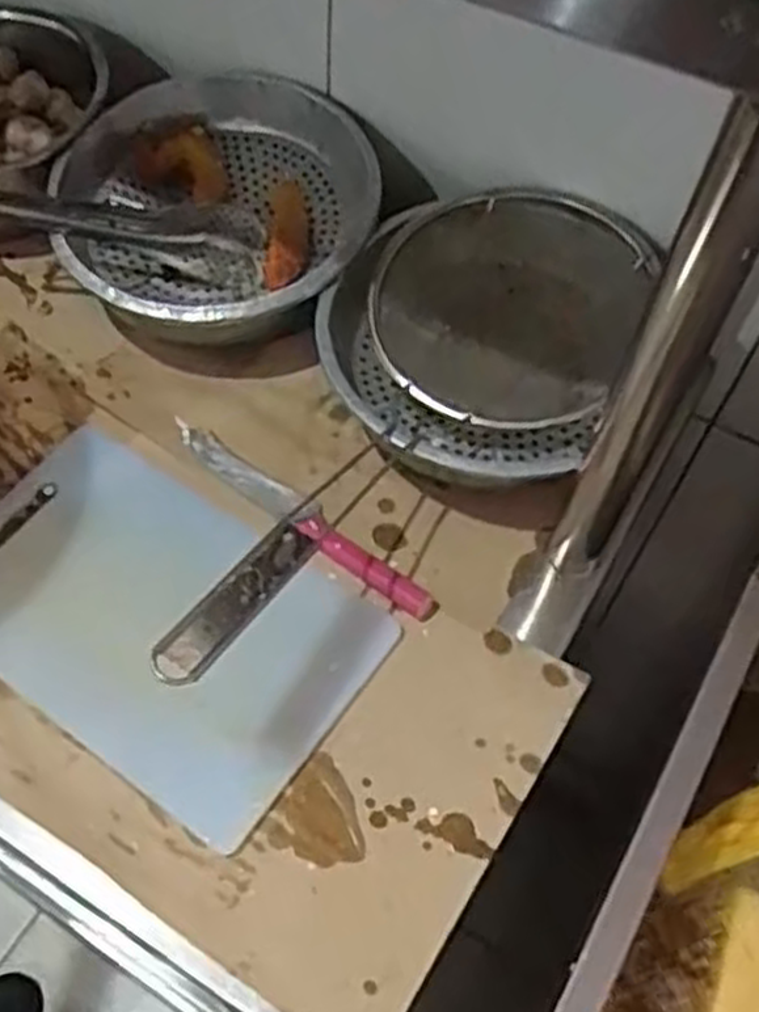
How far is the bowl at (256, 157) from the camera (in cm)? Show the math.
Opposite edges: (47, 190), (383, 190)
Actual size ≈ 27.5 cm
Size in the image = 383 - 47 = 336 px
Focal length ≈ 1000 px
Depth = focal length × actual size / size in the image = 1000 × 27.5 / 336 = 81.8 cm
